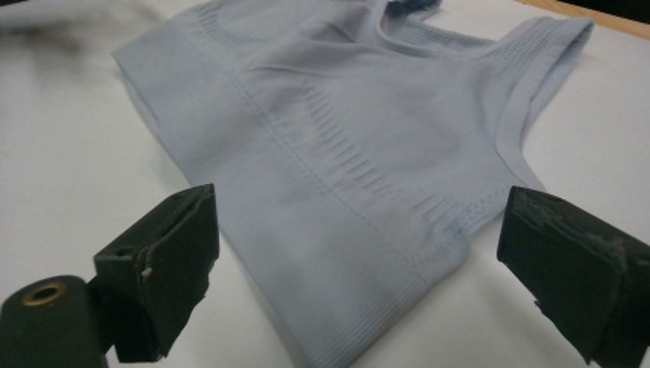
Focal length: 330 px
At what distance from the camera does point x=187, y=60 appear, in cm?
approximately 25.9 centimeters
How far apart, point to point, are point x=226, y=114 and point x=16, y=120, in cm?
approximately 18.0 centimeters
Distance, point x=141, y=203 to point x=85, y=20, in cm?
approximately 31.6 centimeters
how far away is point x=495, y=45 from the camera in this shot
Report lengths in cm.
approximately 27.4 centimeters
